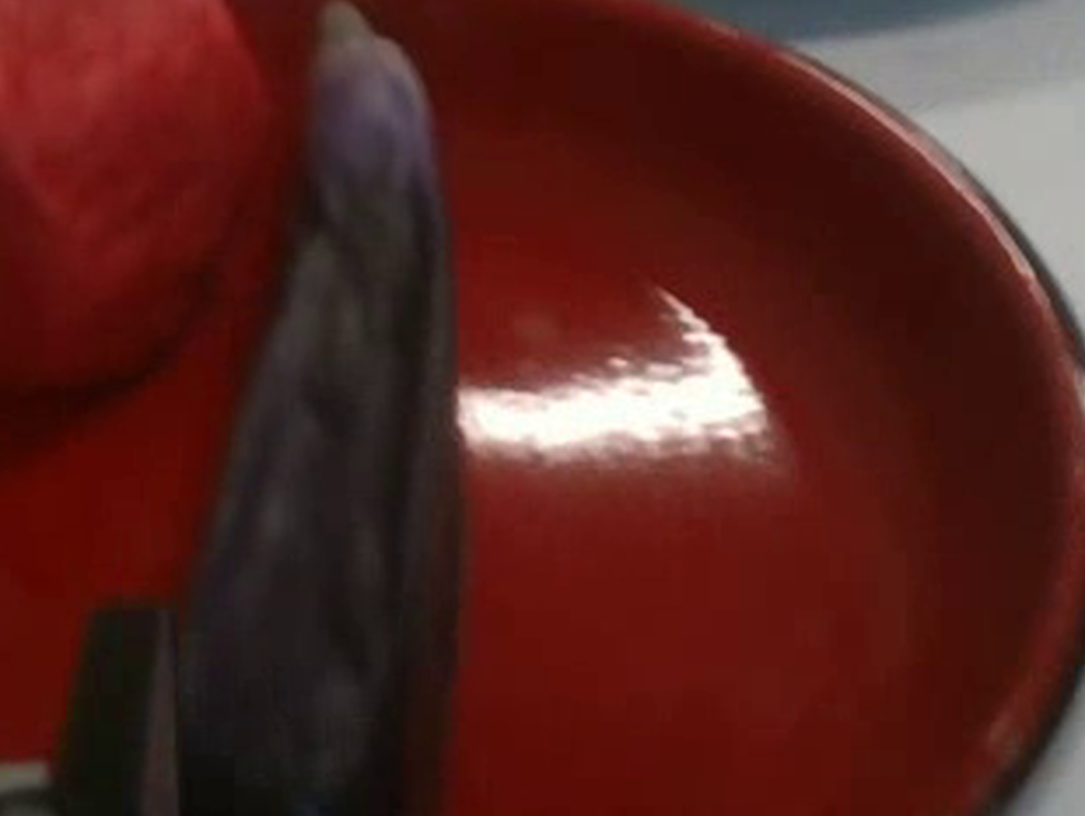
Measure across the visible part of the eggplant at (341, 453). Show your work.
True span ≈ 3.3 cm
Edge pixels: (231, 436), (459, 473)
Span in pixels = sqrt((459 - 231)^2 + (473 - 436)^2) = 231 px
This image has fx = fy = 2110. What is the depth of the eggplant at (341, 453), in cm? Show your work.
Depth = focal length * true span / span in pixels = 2110 * 3.3 / 231 = 30.1 cm
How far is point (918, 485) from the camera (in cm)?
32.5
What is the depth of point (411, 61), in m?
0.405
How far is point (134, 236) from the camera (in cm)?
34.2
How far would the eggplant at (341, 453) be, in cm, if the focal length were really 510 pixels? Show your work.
Depth = focal length * true span / span in pixels = 510 * 3.3 / 231 = 7.3 cm
